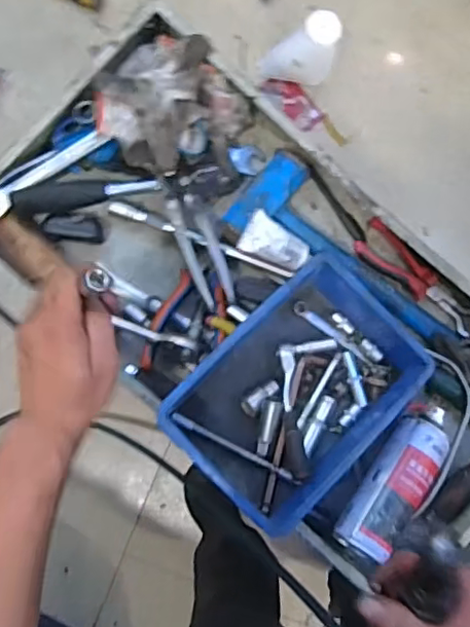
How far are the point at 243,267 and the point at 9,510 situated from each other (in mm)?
408

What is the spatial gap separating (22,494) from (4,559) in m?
0.044

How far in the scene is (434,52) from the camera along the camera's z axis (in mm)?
1536

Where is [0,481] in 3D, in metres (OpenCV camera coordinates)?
(-0.162, 0.117, 0.432)

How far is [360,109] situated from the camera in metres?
1.510

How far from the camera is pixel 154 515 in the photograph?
53.78 inches

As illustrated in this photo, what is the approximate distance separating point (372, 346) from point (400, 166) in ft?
3.067

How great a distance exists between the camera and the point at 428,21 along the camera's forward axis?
154.8 cm

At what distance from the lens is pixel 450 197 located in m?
1.474

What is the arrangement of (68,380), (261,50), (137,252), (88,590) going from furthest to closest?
(261,50) → (88,590) → (137,252) → (68,380)

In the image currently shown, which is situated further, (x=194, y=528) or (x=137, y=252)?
(x=194, y=528)

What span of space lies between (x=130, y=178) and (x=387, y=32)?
3.528ft

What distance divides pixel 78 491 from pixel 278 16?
119.1 centimetres

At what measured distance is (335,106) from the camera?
59.34 inches

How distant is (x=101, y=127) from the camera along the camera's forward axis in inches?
26.95

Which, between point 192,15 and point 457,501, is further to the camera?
point 192,15

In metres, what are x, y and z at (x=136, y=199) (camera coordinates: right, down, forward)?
(-0.109, -0.125, 0.718)

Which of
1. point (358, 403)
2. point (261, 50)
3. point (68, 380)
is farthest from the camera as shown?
point (261, 50)

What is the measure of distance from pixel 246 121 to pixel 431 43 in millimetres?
1031

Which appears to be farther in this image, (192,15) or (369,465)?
(192,15)

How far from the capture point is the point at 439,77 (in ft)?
5.008

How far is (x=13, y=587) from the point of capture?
402mm

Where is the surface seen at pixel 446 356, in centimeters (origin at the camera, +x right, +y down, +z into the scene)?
(24.8, 5.0, 70.6)
